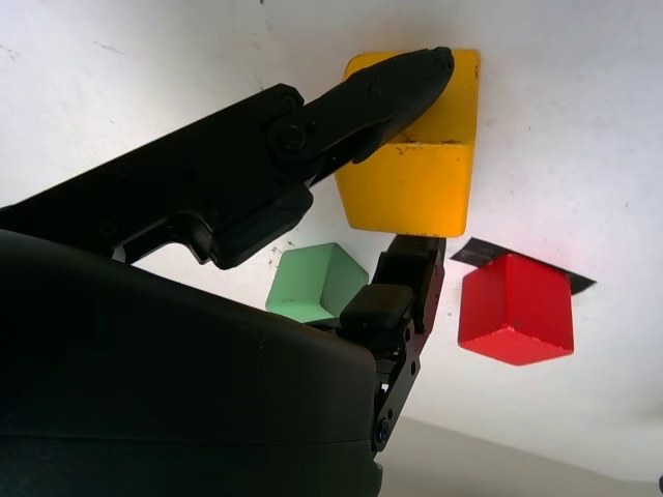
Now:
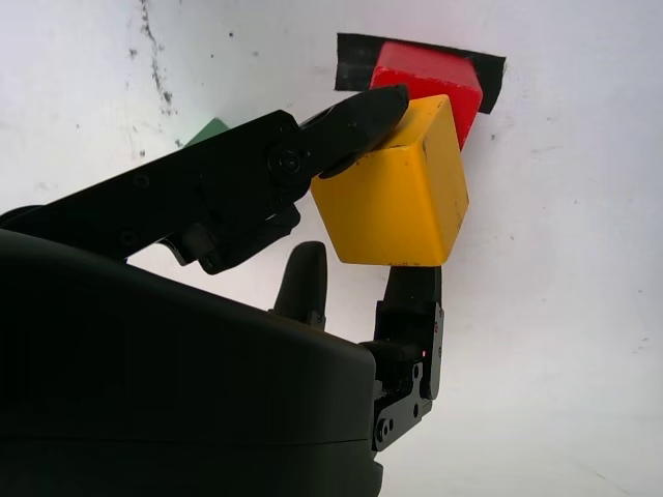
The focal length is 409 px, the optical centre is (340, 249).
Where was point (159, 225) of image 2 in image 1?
on the gripper
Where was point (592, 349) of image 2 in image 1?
[560, 387]
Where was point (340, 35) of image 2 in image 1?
[472, 239]
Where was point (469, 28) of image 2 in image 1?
[580, 264]
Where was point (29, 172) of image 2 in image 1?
hidden
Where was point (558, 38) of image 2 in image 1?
[642, 284]
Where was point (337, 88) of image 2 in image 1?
[452, 258]
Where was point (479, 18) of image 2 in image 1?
[590, 262]
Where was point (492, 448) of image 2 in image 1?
[459, 402]
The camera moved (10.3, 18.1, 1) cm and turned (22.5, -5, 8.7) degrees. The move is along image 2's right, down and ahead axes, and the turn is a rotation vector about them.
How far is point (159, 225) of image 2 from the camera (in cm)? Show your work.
Match in image 1: it moves with the camera, so can't triangulate
Estimated depth ≈ 7.7 cm
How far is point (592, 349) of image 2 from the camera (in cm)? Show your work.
Match in image 1: (560, 387)
Lens distortion: small
With the camera's turn undone = (560, 387) rotated by (-22.5, 5, -8.7) degrees = (710, 569)
Shift in y = 569 − 349 = 220 px
Pixels from centre = 569 − 249 = 320 px
Depth = (focal length × move down − pixels from centre × move ahead) ÷ shift = (409 × 18.1 − 320 × 1) ÷ 220 = (7402.9 − 320) ÷ 220 = 7082.9 ÷ 220 = 32.2 cm
